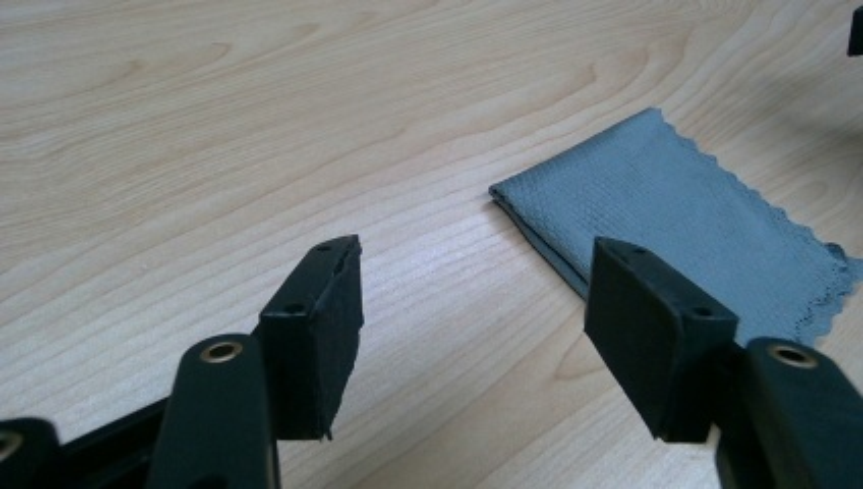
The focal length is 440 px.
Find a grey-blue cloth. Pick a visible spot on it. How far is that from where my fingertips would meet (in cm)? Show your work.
Where the fingertips would meet: at (469, 274), depth ≈ 11.4 cm
Grey-blue cloth: at (634, 188), depth ≈ 20.3 cm
Forward = object depth − fingertip depth = 20.3 − 11.4 = 8.9 cm
Right of the fingertips ≈ 8.3 cm
Down from the fingertips ≈ -3.3 cm
Straight-line distance = √(forward² + right² + down²) = √(8.9² + 8.3² + (-3.3)²) = 12.6 cm
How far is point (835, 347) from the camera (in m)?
0.179
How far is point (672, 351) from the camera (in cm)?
7.1
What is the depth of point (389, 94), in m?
0.225
